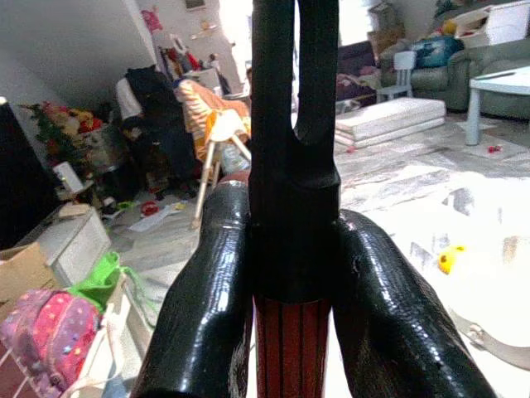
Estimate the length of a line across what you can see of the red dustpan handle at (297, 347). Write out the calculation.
Actual size ≈ 1.9 cm
Opposite edges: (257, 347), (326, 347)
Apparent size = 326 - 257 = 69 px
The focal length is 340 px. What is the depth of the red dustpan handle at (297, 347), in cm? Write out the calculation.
Distance = focal length · actual size / apparent size = 340 · 1.9 / 69 = 9.4 cm
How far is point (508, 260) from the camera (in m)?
1.057
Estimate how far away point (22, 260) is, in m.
0.820
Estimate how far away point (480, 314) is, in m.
0.968
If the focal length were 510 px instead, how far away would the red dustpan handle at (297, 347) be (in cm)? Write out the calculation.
Distance = focal length · actual size / apparent size = 510 · 1.9 / 69 = 14.0 cm
